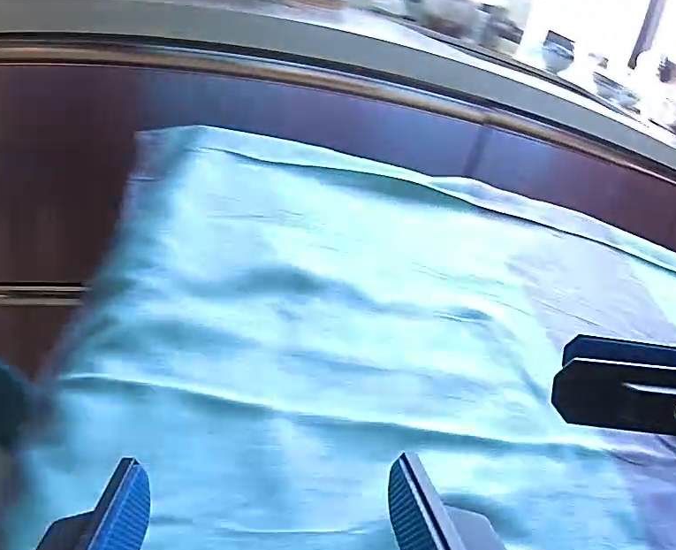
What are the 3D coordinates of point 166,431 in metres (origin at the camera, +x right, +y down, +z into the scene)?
(-0.056, 0.052, 0.169)

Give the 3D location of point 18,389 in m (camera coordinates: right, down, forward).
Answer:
(-0.152, 0.053, 0.225)

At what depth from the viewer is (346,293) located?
0.27m

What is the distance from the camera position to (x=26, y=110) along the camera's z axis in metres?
0.50

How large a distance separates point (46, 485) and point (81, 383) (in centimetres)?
4.6

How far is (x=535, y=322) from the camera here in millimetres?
311

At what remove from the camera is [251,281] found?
0.834ft

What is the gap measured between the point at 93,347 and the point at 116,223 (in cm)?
47.0

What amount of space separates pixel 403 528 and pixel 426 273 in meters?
0.22

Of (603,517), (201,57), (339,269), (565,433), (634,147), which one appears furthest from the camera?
(634,147)

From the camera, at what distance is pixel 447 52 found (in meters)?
0.72

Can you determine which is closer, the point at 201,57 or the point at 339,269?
the point at 339,269

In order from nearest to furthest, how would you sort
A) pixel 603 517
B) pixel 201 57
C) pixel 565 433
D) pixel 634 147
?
pixel 603 517 → pixel 565 433 → pixel 201 57 → pixel 634 147

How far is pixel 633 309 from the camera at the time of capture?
0.38 metres

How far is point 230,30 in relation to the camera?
539mm

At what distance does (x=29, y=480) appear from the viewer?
13.9 cm

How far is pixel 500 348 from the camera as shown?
0.904 ft

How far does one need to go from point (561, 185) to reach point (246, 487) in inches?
32.00

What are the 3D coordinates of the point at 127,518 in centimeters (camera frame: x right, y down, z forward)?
(-4.1, 4.8, 9.5)

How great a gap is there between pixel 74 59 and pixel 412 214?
0.39 meters

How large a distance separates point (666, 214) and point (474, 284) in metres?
0.92

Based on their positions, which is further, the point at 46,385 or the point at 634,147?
the point at 634,147
